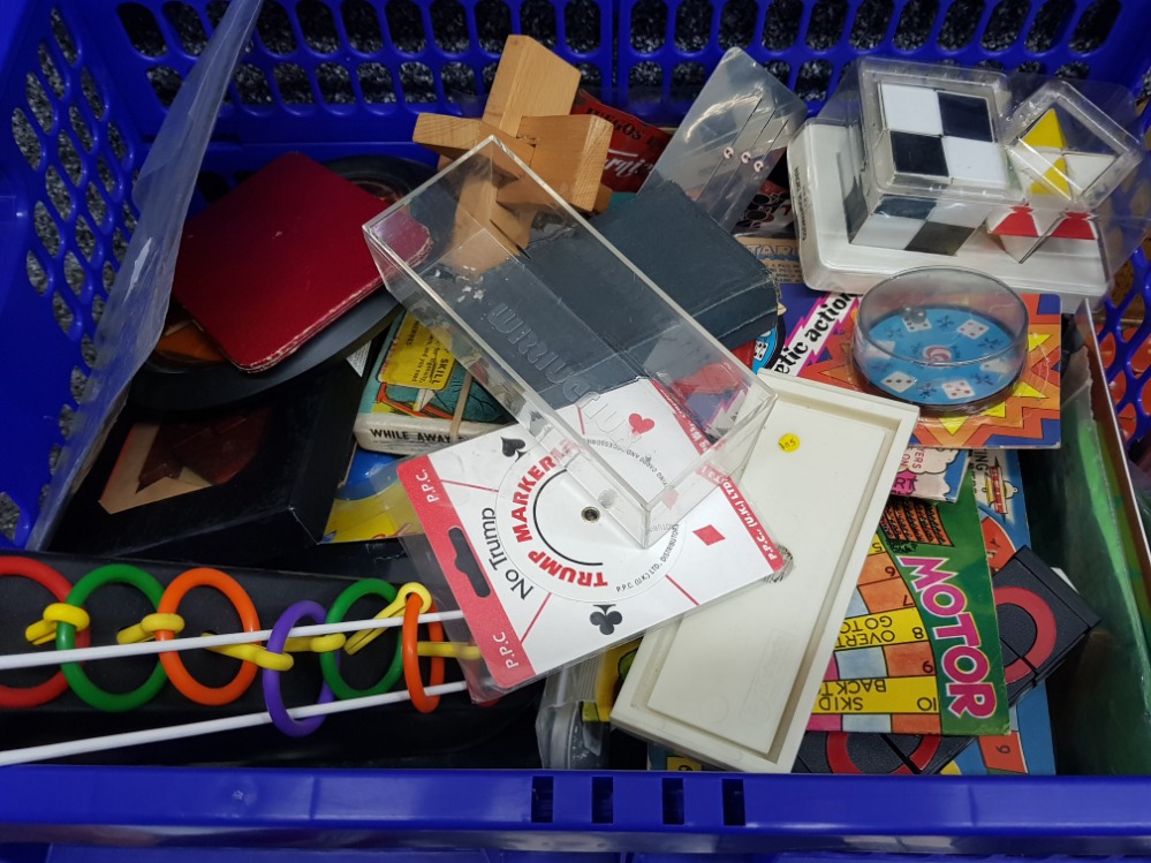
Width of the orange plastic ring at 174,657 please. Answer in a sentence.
Edge to edge, the orange plastic ring at 174,657 spans 4.2 centimeters.

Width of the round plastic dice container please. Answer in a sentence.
Edge to edge, the round plastic dice container spans 5.7 centimeters.

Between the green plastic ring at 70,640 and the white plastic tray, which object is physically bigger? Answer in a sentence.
When the white plastic tray is compared to the green plastic ring at 70,640, the one with the greater longest dimension is the white plastic tray.

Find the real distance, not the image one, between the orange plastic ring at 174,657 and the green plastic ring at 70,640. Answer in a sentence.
distance from the orange plastic ring at 174,657 to the green plastic ring at 70,640 is roughly 3.0 centimeters

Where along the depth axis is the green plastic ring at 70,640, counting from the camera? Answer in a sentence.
The green plastic ring at 70,640 lies at roughly 36.2 centimeters from the camera.

